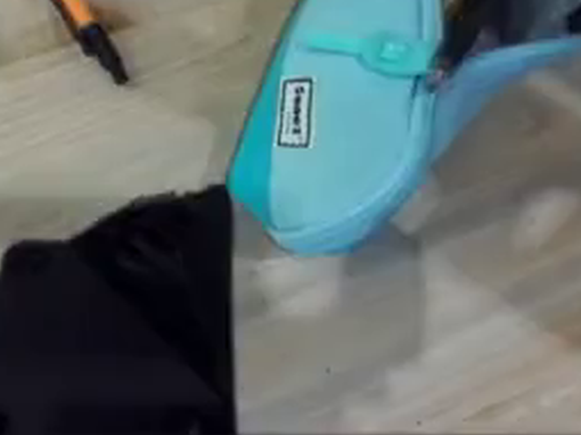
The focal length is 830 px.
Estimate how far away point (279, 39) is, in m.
0.43
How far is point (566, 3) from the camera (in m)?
0.40
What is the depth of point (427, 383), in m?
0.43
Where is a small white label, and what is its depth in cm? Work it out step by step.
Pixel: (297, 94)
Edge pixels: (293, 147), (297, 79)
Span in pixels = √((297 − 293)² + (147 − 79)²) = 68 px
Real span ≈ 3.3 cm
Depth = focal length × real span ÷ span in pixels = 830 × 3.3 ÷ 68 = 40.3 cm
